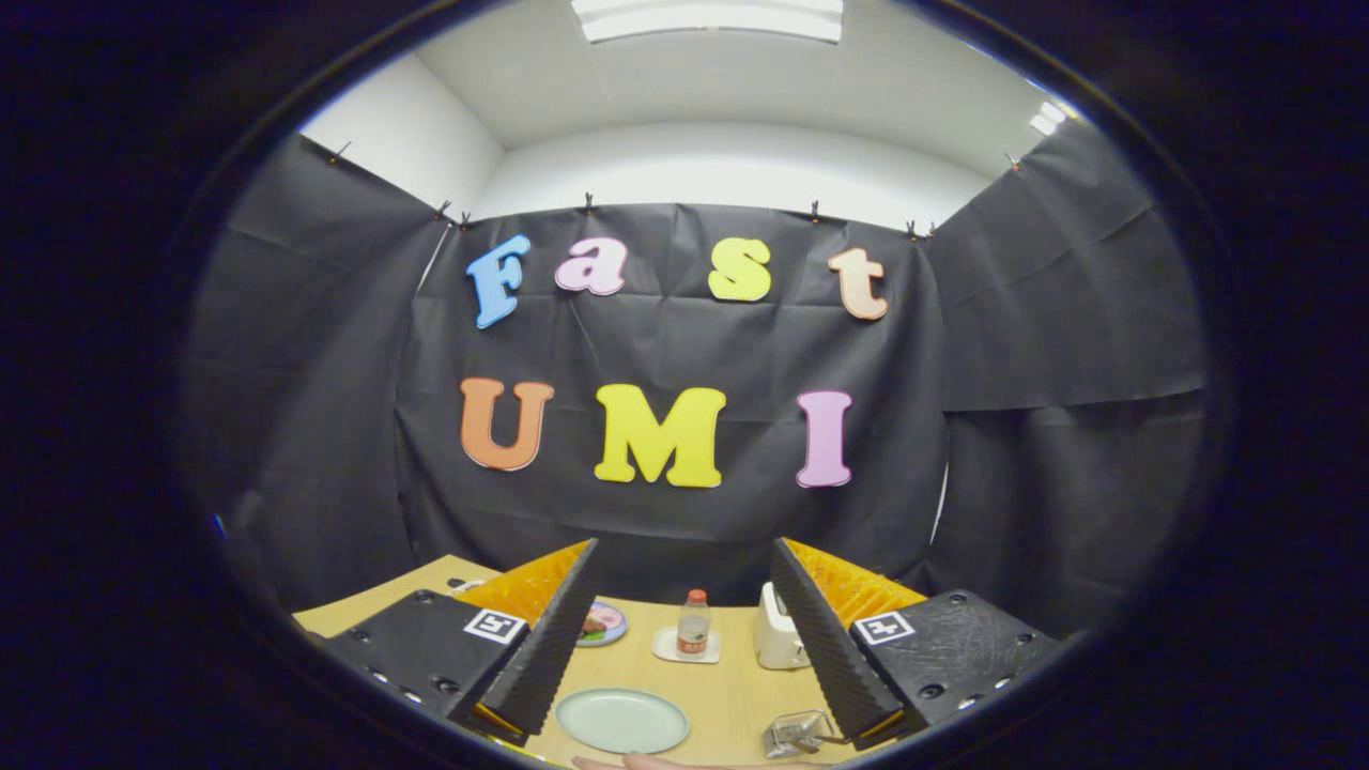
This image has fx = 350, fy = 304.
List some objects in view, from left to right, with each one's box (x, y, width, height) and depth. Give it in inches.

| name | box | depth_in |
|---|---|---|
| black curtain | [397, 204, 548, 400] | 40.8 |
| orange foam letter | [460, 378, 94, 93] | 38.1 |
| blue foam letter | [466, 234, 64, 95] | 43.0 |
| pink foam letter | [555, 237, 73, 59] | 42.5 |
| colorful plate | [576, 601, 52, 46] | 23.8 |
| yellow foam letter | [594, 384, 132, 104] | 37.6 |
| bottle with red cap | [677, 588, 33, 71] | 18.8 |
| yellow foam letter | [708, 237, 63, 65] | 42.2 |

